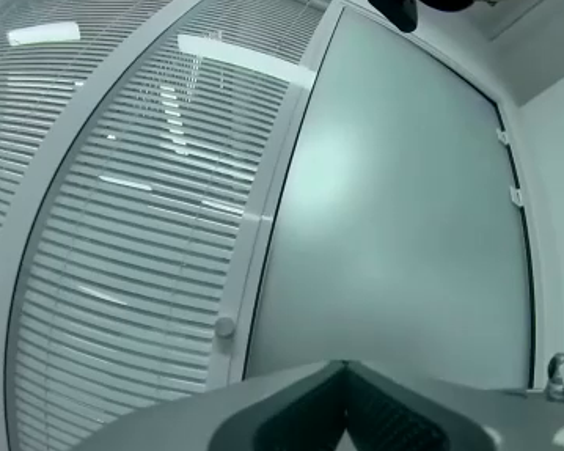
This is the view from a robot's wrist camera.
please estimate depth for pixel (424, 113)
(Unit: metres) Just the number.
0.62

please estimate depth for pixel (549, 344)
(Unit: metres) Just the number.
0.37

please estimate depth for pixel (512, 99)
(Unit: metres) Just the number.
0.79

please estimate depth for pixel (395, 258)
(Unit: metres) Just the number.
0.45

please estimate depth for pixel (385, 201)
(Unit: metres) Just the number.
0.49

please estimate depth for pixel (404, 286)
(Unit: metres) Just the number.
0.44

